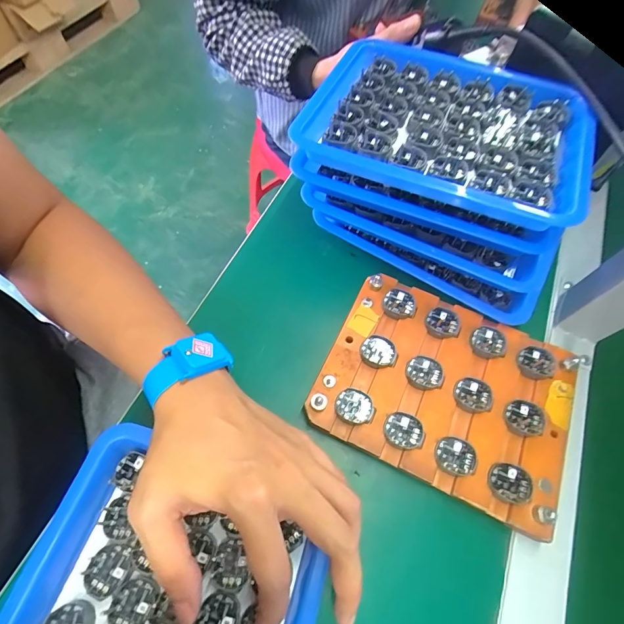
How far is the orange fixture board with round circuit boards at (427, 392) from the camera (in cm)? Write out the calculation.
Endpoints: (330, 348), (564, 459)
Actual span ≈ 20.4 cm
Apparent span = sqrt((564 - 330)^2 + (459 - 348)^2) = 259 px
Focal length ≈ 370 px
Depth = focal length * actual span / apparent span = 370 * 20.4 / 259 = 29.1 cm
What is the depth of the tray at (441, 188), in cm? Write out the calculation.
Endpoints: (291, 122), (589, 187)
Actual span ≈ 25.2 cm
Apparent span = sqrt((589 - 291)^2 + (187 - 122)^2) = 305 px
Depth = focal length * actual span / apparent span = 370 * 25.2 / 305 = 30.6 cm
